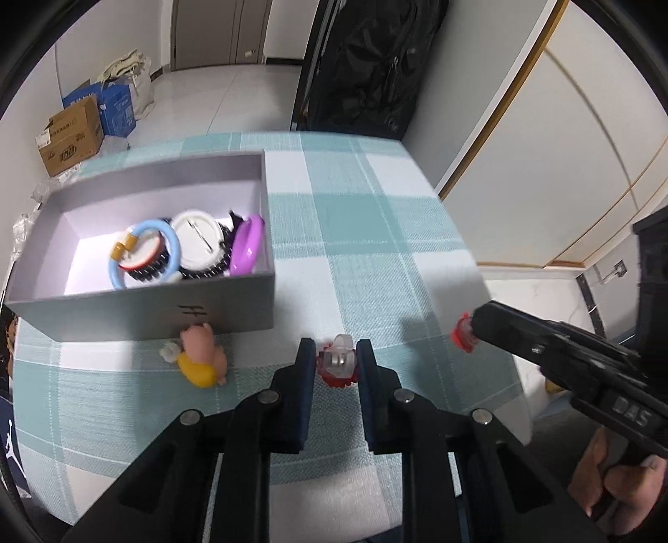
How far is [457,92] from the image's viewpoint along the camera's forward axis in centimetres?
28.1

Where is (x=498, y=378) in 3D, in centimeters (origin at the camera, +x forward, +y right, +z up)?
(16.8, 13.4, -7.6)

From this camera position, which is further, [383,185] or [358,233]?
[383,185]

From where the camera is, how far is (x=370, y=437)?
66mm

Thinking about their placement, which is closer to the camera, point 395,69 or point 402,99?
point 395,69

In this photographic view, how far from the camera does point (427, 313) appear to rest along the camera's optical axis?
0.18 meters

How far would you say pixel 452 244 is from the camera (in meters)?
0.23

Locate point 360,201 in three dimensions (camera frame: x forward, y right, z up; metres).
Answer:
(0.230, 0.025, 0.077)

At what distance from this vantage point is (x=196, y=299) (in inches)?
4.06

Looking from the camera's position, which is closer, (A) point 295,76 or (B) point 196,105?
(B) point 196,105

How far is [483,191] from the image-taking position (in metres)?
0.40

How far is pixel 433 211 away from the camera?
0.812 ft

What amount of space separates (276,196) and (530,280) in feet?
3.96

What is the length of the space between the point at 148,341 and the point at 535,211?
2.375 ft

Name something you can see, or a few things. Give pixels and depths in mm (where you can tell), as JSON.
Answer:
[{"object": "black bag", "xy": [363, 62]}, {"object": "blue ring", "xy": [144, 255]}, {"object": "open grey box", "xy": [145, 311], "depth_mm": 100}, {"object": "purple bangle", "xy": [246, 246]}, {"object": "white round badge", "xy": [198, 240], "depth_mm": 157}, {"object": "red-and-clear trinket", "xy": [337, 365]}]

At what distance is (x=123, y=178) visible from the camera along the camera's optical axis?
121 millimetres

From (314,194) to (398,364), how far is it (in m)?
0.16
